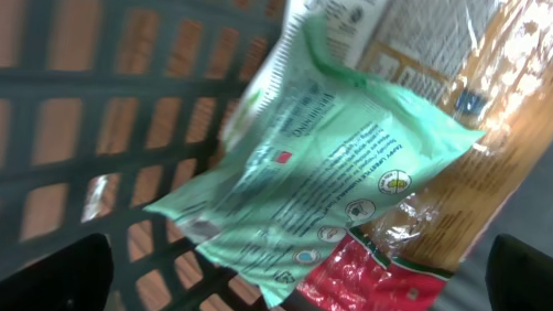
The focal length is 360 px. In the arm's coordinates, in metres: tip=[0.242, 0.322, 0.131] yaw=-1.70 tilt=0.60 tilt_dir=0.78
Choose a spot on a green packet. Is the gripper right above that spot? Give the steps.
Green packet: at (349, 142)
Spot straight below the gripper: (358, 198)
Offset right in the image ≈ -0.001 m
Offset up in the image ≈ 0.023 m
Image right, in the arm's axes = (cos(yaw), sin(yaw)) = (cos(-1.70), sin(-1.70)) = (-0.129, -0.992)
Image up, in the arm's axes = (-sin(yaw), cos(yaw)) = (0.992, -0.129)
Move = offset right · image right + offset up · image up = -0.001 · (-0.129, -0.992) + 0.023 · (0.992, -0.129) = (0.023, -0.002) m
New position = tip + move = (0.242, 0.322) + (0.023, -0.002) = (0.265, 0.320) m
Length of the move = √(0.023² + (-0.002)²) = 0.023 m
Lined up (within 0.02 m)? 0.023 ≥ 0.02, so no
